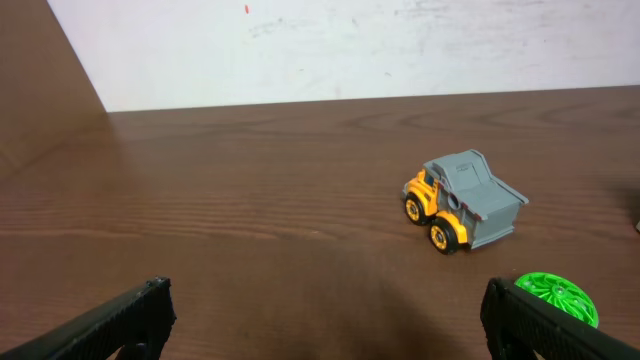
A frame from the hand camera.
### Let me know the depth of the green disc at <552, 288>.
23.3 cm

### What's the actual width across the truck at <461, 201>?
8.9 cm

